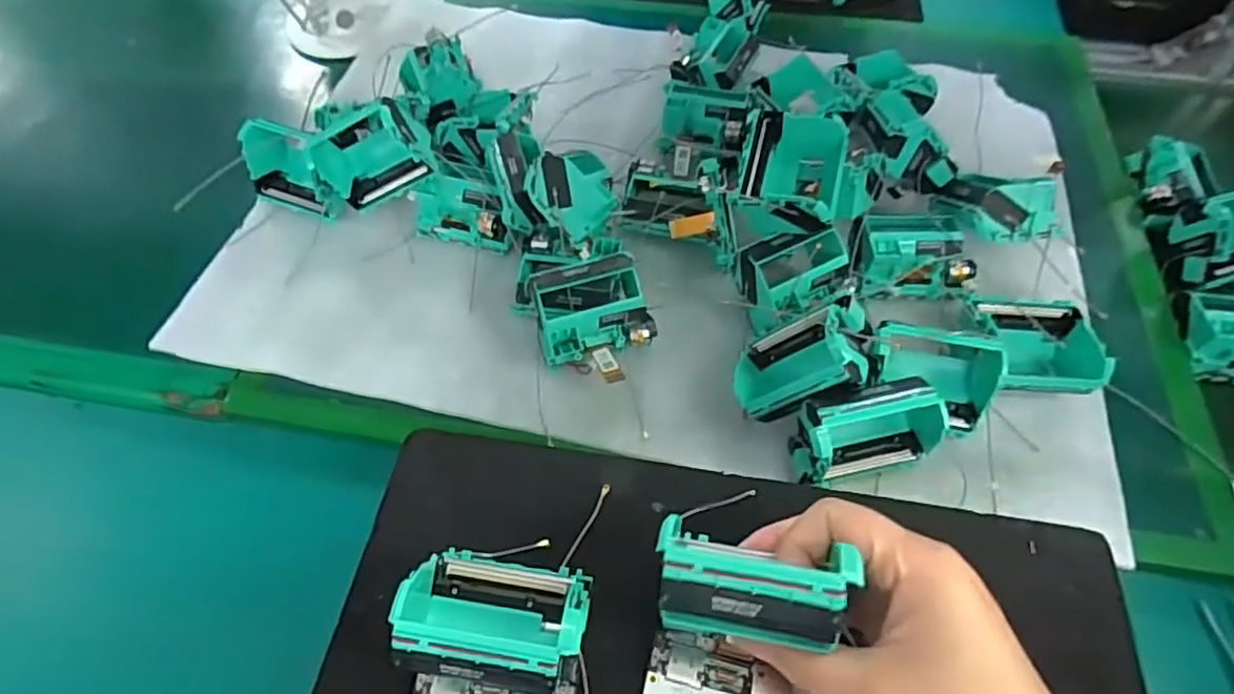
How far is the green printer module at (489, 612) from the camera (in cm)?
26.6
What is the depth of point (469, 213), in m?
0.452
